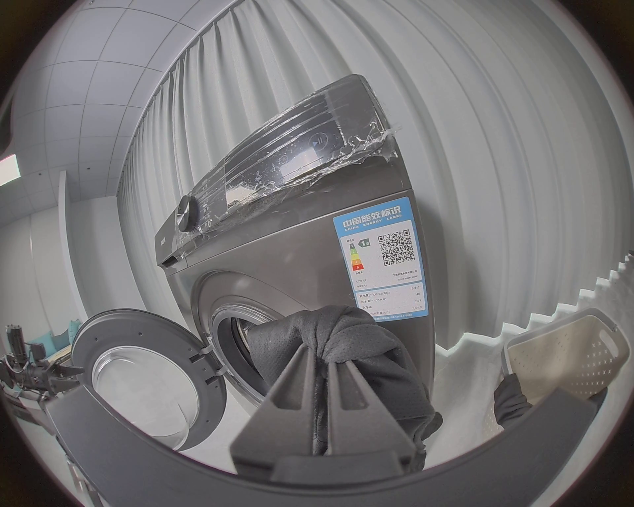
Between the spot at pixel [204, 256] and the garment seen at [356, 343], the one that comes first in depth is the garment seen at [356, 343].
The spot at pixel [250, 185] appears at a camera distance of 17 cm.
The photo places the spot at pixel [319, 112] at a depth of 13 cm.
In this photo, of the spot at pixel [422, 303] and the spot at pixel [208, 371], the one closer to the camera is the spot at pixel [422, 303].
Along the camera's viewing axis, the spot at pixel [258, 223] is 19 cm out.
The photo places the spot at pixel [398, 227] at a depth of 13 cm.
